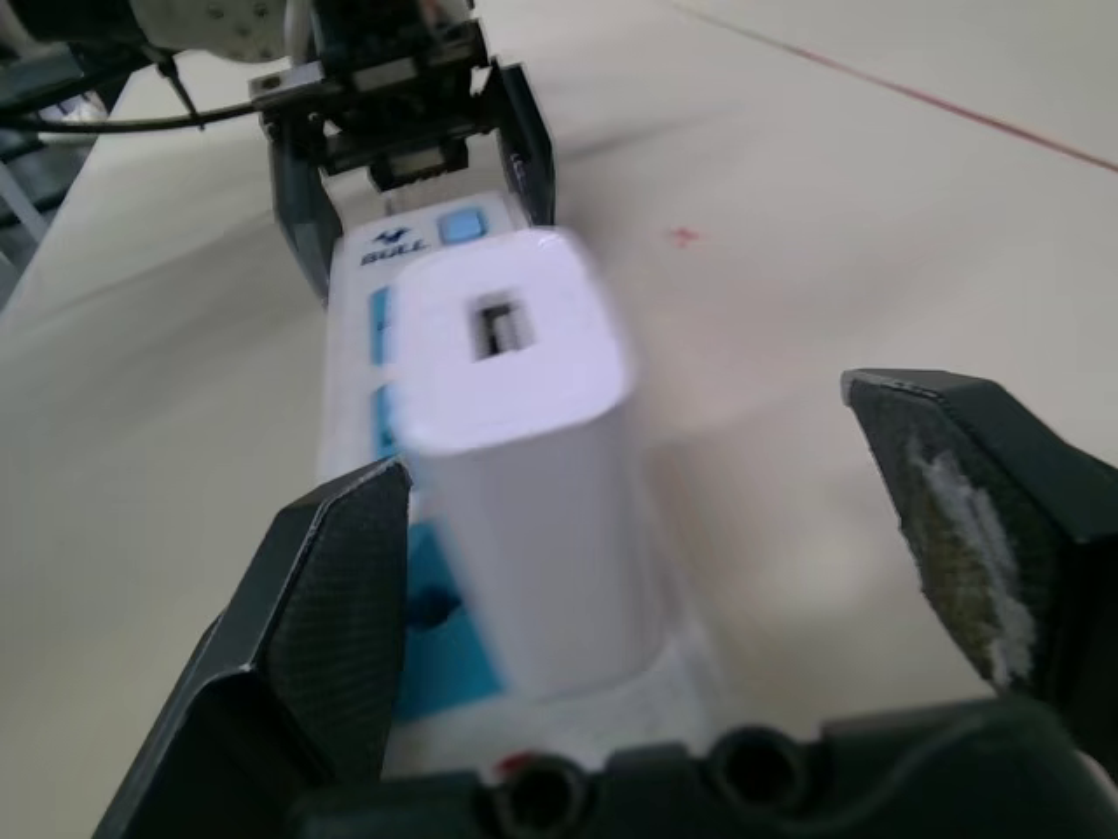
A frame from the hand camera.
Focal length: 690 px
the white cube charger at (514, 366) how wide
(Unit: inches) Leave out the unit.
0.9
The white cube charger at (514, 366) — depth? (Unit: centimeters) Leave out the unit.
7.7
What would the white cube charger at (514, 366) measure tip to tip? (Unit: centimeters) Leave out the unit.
6.3
